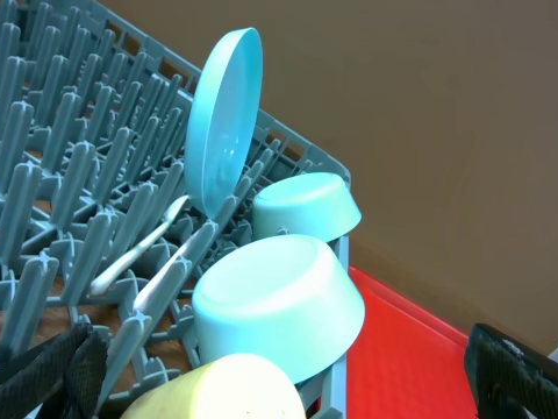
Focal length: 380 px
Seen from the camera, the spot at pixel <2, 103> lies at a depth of 0.327 metres.
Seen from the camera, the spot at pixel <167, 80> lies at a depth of 0.558 metres.
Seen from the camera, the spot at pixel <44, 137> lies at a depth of 0.358 metres.
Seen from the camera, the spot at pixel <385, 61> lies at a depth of 0.532 metres.
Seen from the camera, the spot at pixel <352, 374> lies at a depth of 0.364 metres.
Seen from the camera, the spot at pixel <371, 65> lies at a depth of 0.537 metres.
